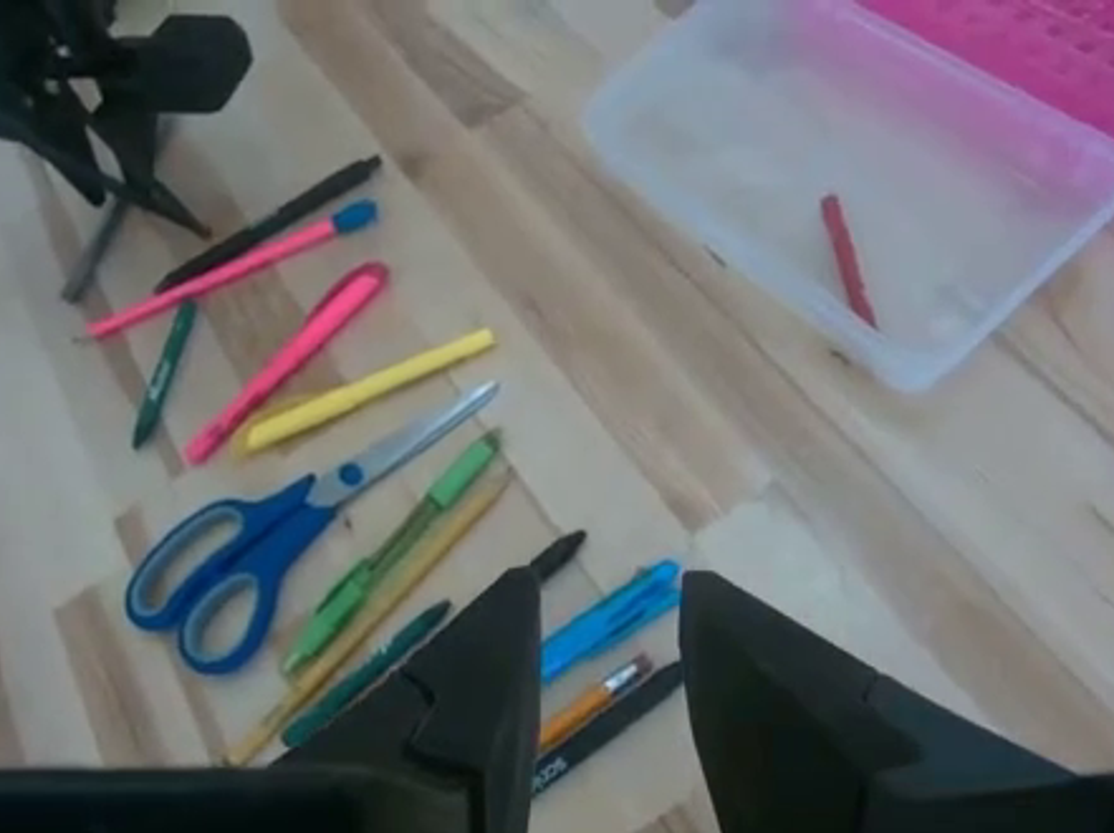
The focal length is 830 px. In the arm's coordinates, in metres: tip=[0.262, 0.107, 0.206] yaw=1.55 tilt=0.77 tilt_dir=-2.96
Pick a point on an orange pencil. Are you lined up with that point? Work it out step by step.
Orange pencil: pixel (594, 697)
Where the gripper would land if it went straight down: (673, 730)
Error right in the picture ≈ -0.029 m
Error up in the picture ≈ 0.012 m
Picture right, in the arm's axes = (cos(yaw), sin(yaw)) = (cos(1.55), sin(1.55)) = (0.021, 1.000)
Picture up, in the arm's axes = (-sin(yaw), cos(yaw)) = (-1.000, 0.021)
Move = error right × picture right + error up × picture up = -0.029 × (0.021, 1.000) + 0.012 × (-1.000, 0.021) = (-0.013, -0.029) m
New position = tip + move = (0.262, 0.107) + (-0.013, -0.029) = (0.249, 0.078) m
Distance to move = √((-0.013)² + (-0.029)²) = 0.032 m
Lined up (within 0.02 m)? 0.032 ≥ 0.02, so no
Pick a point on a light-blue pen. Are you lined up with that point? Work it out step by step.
Light-blue pen: pixel (617, 617)
Where the gripper would land if it went straight down: (673, 730)
Error right in the picture ≈ -0.019 m
Error up in the picture ≈ 0.043 m
Picture right, in the arm's axes = (cos(yaw), sin(yaw)) = (cos(1.55), sin(1.55)) = (0.021, 1.000)
Picture up, in the arm's axes = (-sin(yaw), cos(yaw)) = (-1.000, 0.021)
Move = error right × picture right + error up × picture up = -0.019 × (0.021, 1.000) + 0.043 × (-1.000, 0.021) = (-0.043, -0.018) m
New position = tip + move = (0.262, 0.107) + (-0.043, -0.018) = (0.219, 0.089) m
Distance to move = √((-0.043)² + (-0.018)²) = 0.047 m
Lined up (within 0.02 m)? 0.047 ≥ 0.02, so no
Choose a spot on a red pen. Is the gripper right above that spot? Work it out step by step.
Red pen: pixel (365, 281)
Where the gripper would land if it went straight down: (673, 730)
Error right in the picture ≈ -0.141 m
Error up in the picture ≈ 0.219 m
Picture right, in the arm's axes = (cos(yaw), sin(yaw)) = (cos(1.55), sin(1.55)) = (0.021, 1.000)
Picture up, in the arm's axes = (-sin(yaw), cos(yaw)) = (-1.000, 0.021)
Move = error right × picture right + error up × picture up = -0.141 × (0.021, 1.000) + 0.219 × (-1.000, 0.021) = (-0.222, -0.136) m
New position = tip + move = (0.262, 0.107) + (-0.222, -0.136) = (0.040, -0.029) m
Distance to move = √((-0.222)² + (-0.136)²) = 0.260 m
Lined up (within 0.02 m)? 0.260 ≥ 0.02, so no
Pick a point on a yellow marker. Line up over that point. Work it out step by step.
Yellow marker: pixel (269, 427)
Where the gripper would land if it went straight down: (673, 730)
Error right in the picture ≈ -0.183 m
Error up in the picture ≈ 0.140 m
Picture right, in the arm's axes = (cos(yaw), sin(yaw)) = (cos(1.55), sin(1.55)) = (0.021, 1.000)
Picture up, in the arm's axes = (-sin(yaw), cos(yaw)) = (-1.000, 0.021)
Move = error right × picture right + error up × picture up = -0.183 × (0.021, 1.000) + 0.140 × (-1.000, 0.021) = (-0.144, -0.180) m
New position = tip + move = (0.262, 0.107) + (-0.144, -0.180) = (0.118, -0.073) m
Distance to move = √((-0.144)² + (-0.180)²) = 0.231 m
Lined up to begin with (within 0.02 m)? 0.231 ≥ 0.02, so no
